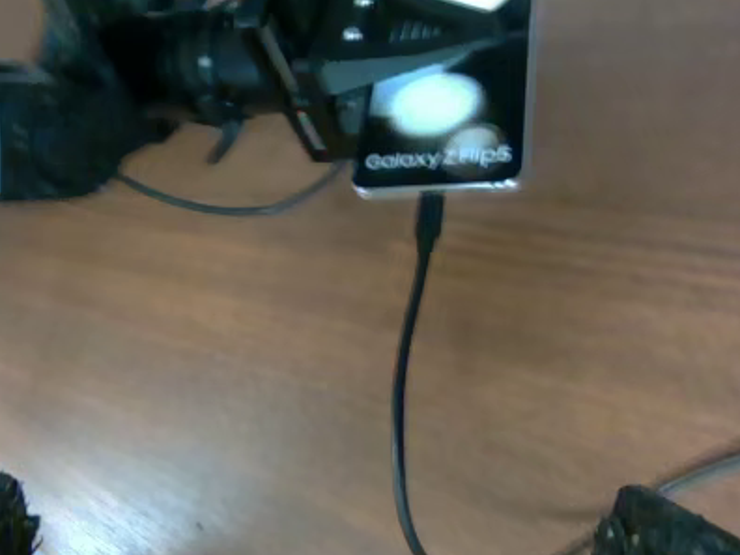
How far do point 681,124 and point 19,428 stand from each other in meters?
0.58

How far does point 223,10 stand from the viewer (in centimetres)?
28.5

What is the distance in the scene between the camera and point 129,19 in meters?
0.29

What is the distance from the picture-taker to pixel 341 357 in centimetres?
39.5

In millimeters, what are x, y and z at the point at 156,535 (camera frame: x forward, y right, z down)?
(411, -150, 181)

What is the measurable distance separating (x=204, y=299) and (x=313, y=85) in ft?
0.84

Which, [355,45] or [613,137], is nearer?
[355,45]

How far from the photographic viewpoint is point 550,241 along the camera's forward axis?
35.8cm

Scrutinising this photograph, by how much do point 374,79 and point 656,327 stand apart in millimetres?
184

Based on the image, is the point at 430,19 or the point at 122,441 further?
the point at 122,441

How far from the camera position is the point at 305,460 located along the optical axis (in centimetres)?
37.7

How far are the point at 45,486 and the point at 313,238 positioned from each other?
31.2 centimetres

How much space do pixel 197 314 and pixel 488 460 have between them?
263 millimetres

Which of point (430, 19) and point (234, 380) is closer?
point (430, 19)

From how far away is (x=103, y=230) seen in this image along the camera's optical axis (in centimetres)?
59.8

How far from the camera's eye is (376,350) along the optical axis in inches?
15.13

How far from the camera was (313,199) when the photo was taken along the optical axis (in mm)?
466

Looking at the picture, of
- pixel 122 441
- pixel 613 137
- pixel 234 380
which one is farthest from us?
pixel 122 441

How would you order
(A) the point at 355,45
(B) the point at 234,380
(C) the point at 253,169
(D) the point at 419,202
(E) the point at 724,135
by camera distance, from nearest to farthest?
(A) the point at 355,45 < (E) the point at 724,135 < (D) the point at 419,202 < (B) the point at 234,380 < (C) the point at 253,169

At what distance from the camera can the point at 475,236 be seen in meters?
0.38

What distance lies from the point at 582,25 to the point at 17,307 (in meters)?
0.59

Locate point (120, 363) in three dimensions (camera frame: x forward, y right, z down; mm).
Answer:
(502, -214, 74)

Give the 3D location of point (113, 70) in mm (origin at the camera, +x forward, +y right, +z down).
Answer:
(292, -127, -103)
